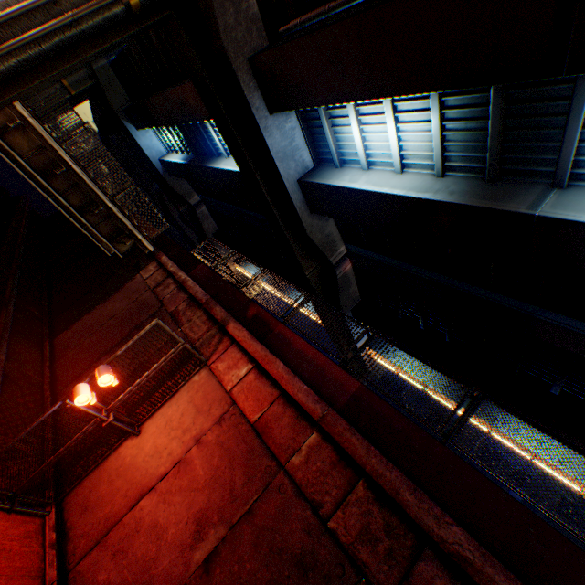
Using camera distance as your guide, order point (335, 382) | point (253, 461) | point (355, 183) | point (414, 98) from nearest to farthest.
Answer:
1. point (253, 461)
2. point (335, 382)
3. point (414, 98)
4. point (355, 183)

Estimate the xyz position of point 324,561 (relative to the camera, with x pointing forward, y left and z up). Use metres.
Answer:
(4.57, -0.51, -4.21)

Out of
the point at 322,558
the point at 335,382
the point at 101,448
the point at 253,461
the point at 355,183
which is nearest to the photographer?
the point at 322,558

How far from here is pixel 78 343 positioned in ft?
39.6

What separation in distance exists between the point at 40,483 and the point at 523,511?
959 cm

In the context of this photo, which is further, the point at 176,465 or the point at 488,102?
the point at 488,102

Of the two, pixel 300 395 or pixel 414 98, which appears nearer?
pixel 300 395

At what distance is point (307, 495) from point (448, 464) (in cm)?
248

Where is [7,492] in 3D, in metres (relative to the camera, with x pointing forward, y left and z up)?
(6.38, 6.21, -4.35)

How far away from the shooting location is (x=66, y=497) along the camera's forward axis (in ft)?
23.7

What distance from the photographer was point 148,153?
33.1 metres

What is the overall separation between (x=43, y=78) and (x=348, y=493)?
48.2 feet

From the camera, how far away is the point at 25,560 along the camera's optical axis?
584 centimetres

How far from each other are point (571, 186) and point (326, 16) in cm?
871

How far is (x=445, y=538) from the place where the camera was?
408 centimetres

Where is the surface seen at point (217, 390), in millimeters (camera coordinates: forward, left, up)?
(7625, 1966, -2562)

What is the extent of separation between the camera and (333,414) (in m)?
5.83

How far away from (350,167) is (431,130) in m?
4.72

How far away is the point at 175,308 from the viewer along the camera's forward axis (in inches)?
429

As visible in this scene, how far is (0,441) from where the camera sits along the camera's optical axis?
24.3ft

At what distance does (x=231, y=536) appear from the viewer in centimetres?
530

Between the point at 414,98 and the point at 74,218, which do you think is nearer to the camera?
the point at 414,98

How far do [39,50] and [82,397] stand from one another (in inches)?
410
